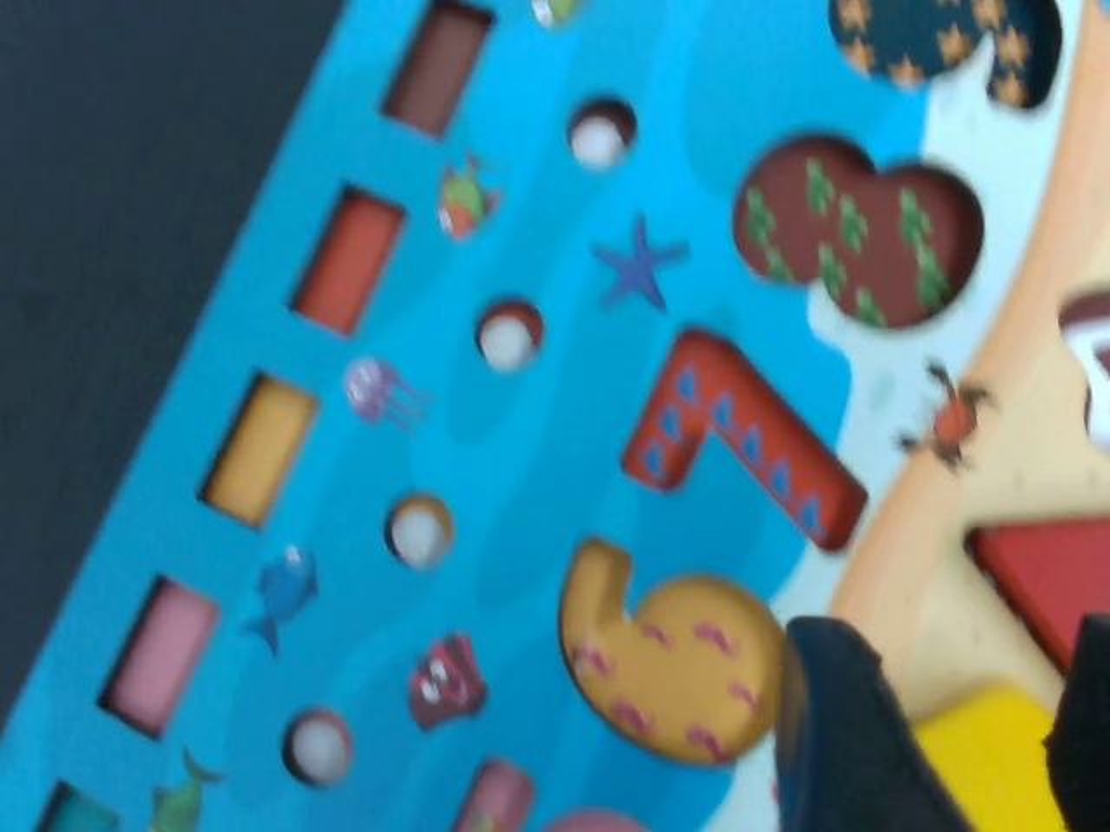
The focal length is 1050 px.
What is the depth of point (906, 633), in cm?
16.2
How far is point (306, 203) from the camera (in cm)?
19.3
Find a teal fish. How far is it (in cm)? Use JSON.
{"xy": [176, 805], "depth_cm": 17.8}
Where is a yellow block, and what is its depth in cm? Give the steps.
Position in the image: (274, 416)
Edges: (229, 513), (290, 387)
Span in the image = sqrt((290 - 229)^2 + (513 - 387)^2) = 140 px
Real span ≈ 2.5 cm
Distance from the camera = focal length * real span / span in the image = 1050 * 2.5 / 140 = 18.8 cm
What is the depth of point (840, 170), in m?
0.176
